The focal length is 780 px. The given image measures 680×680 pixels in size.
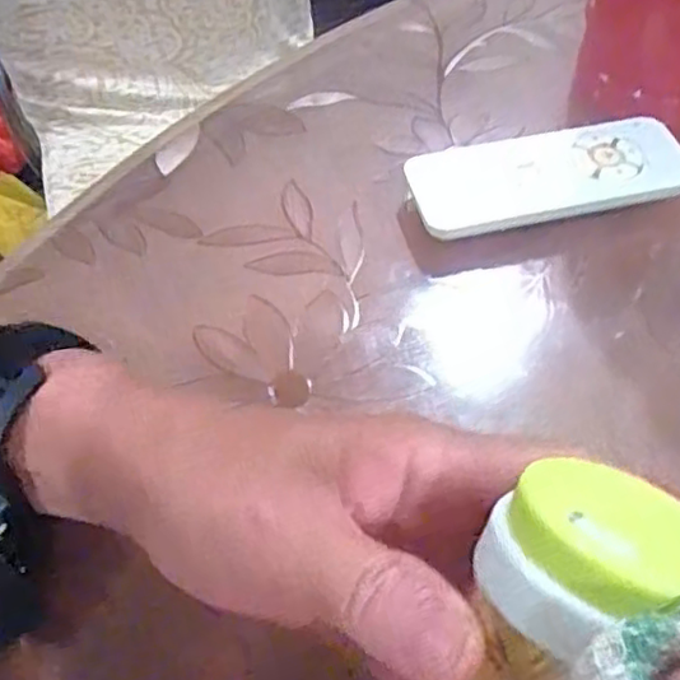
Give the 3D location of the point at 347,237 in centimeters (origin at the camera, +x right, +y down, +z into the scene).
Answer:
(0.3, -4.8, 36.4)

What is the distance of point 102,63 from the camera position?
92.4 centimetres

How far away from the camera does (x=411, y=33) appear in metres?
0.45

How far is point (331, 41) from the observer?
1.527 feet

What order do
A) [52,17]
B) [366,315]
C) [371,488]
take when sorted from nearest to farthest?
1. [371,488]
2. [366,315]
3. [52,17]

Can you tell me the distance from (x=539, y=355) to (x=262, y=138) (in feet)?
0.62

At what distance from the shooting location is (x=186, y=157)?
1.311 ft

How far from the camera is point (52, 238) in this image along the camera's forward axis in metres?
0.36

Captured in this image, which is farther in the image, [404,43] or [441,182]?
[404,43]

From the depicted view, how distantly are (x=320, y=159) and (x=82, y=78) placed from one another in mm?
654

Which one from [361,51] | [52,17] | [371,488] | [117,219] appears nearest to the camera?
[371,488]

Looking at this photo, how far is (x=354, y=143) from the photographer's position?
1.308ft

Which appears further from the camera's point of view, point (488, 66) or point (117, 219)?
point (488, 66)

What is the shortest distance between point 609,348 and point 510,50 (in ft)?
0.71

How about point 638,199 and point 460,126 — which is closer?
point 638,199

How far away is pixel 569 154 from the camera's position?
1.192 feet

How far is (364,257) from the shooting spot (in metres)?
0.36

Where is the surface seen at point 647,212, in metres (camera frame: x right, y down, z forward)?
(0.146, -0.061, 0.367)

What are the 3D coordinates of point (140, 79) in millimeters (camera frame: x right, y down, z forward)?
(-246, -321, 951)

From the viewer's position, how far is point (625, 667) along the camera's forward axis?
12.7cm

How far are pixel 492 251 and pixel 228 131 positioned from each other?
0.16m

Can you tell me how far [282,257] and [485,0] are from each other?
0.24m
